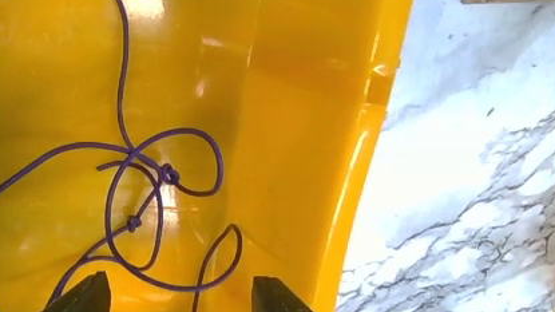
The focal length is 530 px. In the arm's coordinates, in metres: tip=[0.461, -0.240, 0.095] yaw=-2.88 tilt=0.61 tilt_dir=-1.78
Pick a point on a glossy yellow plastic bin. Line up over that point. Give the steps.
Glossy yellow plastic bin: at (310, 56)
Where the gripper would land: (139, 214)
Offset right in the picture ≈ 0.047 m
Offset up in the picture ≈ 0.062 m
Picture right, in the arm's axes = (cos(yaw), sin(yaw)) = (cos(-2.88), sin(-2.88)) = (-0.966, -0.259)
Picture up, in the arm's axes = (-sin(yaw), cos(yaw)) = (0.259, -0.966)
Move = offset right × picture right + offset up × picture up = 0.047 × (-0.966, -0.259) + 0.062 × (0.259, -0.966) = (-0.029, -0.072) m
Goal = tip + move = (0.461, -0.240) + (-0.029, -0.072) = (0.432, -0.312) m
Length of the move = √((-0.029)² + (-0.072)²) = 0.078 m
Lined up before moving (within 0.02 m)? 0.078 ≥ 0.02, so no
